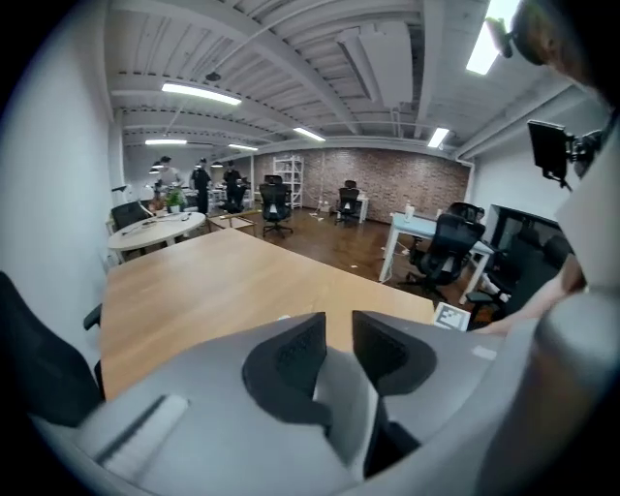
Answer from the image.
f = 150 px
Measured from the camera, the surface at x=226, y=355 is 4.5 centimeters away.
